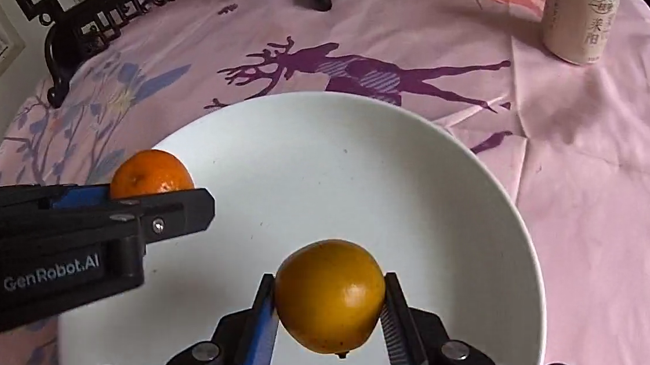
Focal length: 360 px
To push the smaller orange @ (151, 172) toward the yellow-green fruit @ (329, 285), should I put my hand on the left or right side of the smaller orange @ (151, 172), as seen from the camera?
Left.
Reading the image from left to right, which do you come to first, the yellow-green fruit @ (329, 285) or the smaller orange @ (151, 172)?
The smaller orange.
